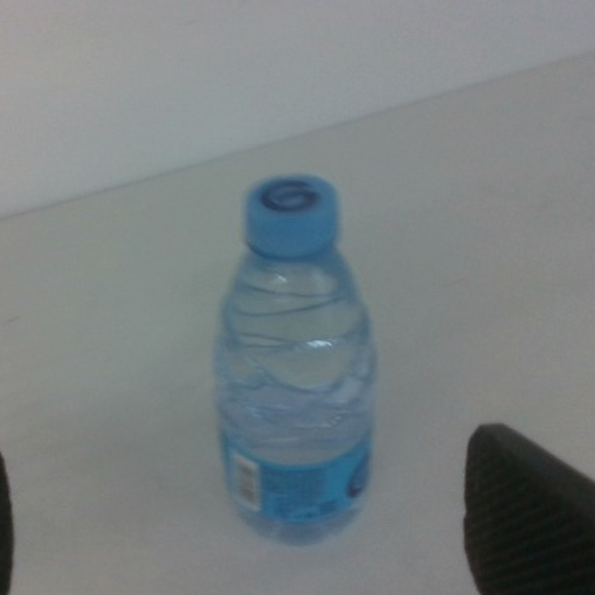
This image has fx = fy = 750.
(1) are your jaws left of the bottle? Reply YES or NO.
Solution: YES
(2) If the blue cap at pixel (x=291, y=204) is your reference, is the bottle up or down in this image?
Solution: Down
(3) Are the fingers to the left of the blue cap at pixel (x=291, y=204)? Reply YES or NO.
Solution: YES
